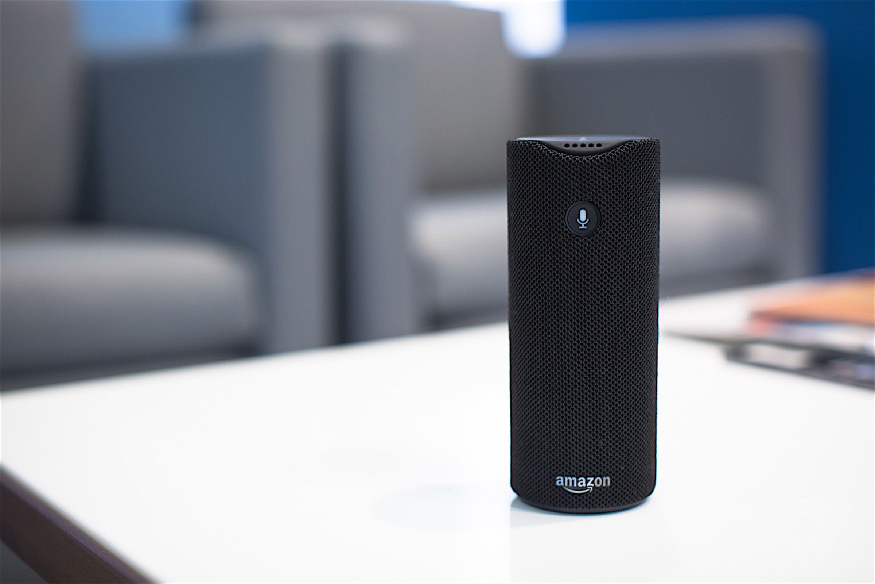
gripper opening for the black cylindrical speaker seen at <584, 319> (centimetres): 6.6
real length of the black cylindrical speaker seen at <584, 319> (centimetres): 17.1
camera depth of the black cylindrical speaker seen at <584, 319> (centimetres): 66.8
